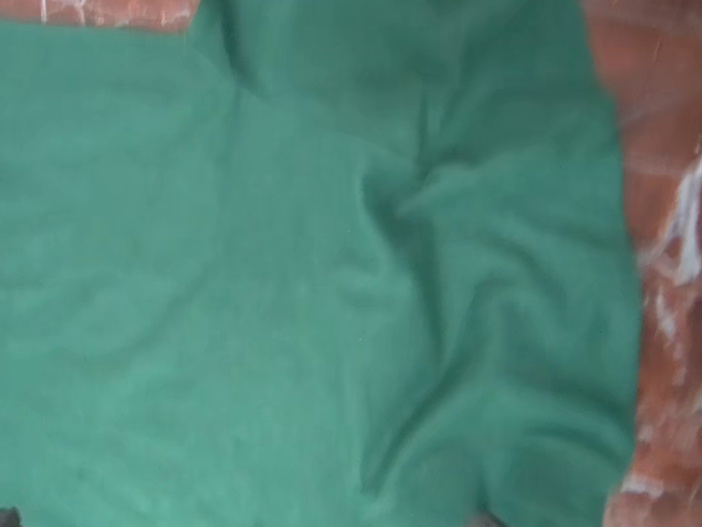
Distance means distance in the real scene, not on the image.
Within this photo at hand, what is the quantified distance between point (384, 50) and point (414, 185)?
65mm

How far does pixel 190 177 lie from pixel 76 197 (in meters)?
0.080

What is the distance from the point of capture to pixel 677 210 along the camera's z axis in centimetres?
23.0

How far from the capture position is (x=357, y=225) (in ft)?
0.782

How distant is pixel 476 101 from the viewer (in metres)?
0.234

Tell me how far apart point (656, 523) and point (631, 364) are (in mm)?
66

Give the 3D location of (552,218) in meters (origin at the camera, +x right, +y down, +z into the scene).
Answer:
(0.086, -0.019, 0.233)

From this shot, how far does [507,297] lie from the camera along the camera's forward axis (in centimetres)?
23.4

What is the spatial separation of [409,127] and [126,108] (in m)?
0.163

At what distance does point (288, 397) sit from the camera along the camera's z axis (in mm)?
242

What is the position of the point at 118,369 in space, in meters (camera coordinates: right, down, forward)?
(-0.143, 0.062, 0.249)

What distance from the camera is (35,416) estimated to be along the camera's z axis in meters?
0.254

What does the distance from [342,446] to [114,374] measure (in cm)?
14.3

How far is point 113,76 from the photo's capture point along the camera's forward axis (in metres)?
0.247

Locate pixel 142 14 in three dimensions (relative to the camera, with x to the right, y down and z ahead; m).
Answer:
(-0.123, -0.139, 0.245)

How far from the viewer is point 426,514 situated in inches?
9.39

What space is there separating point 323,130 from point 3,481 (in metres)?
0.305

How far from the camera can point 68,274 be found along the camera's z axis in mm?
251
